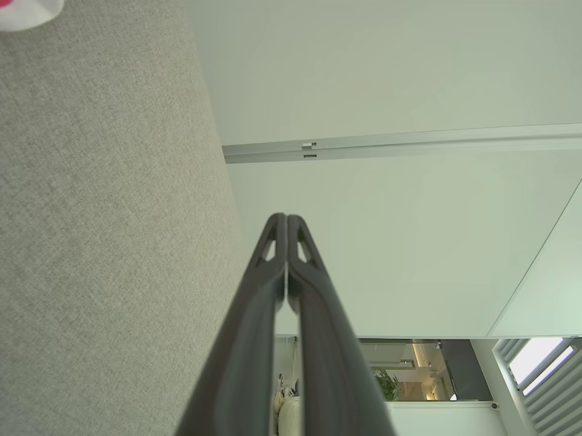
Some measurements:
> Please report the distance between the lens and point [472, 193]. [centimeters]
82.2
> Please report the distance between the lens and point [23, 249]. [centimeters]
12.3
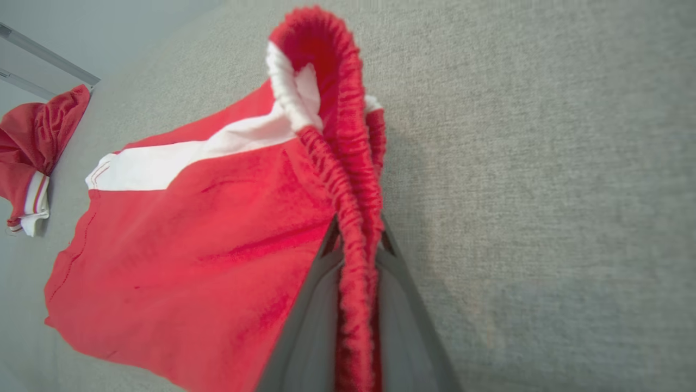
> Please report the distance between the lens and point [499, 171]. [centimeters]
10.4
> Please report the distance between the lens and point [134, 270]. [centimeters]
16.6
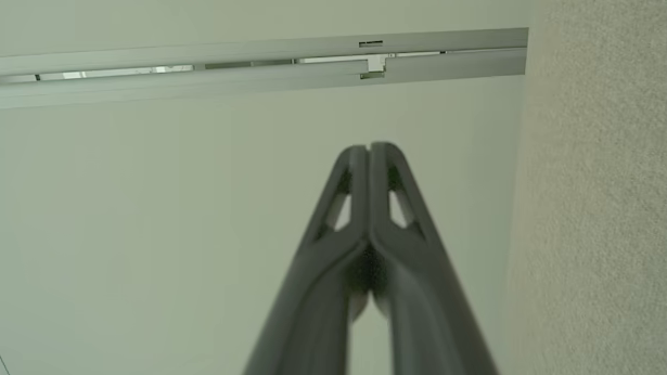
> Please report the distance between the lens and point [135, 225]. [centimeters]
66.0
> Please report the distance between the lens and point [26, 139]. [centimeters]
61.6
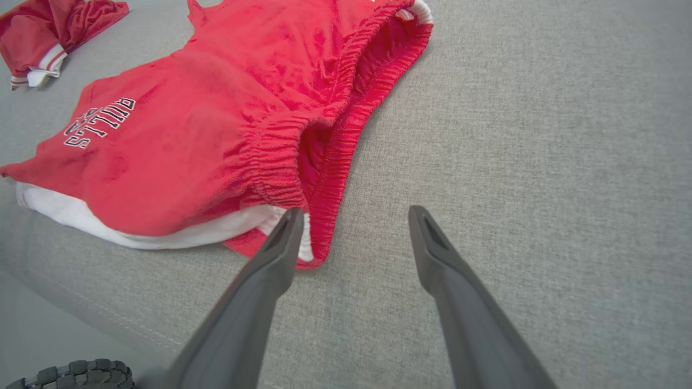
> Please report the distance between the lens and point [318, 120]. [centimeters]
13.9
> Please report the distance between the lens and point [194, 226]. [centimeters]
15.3
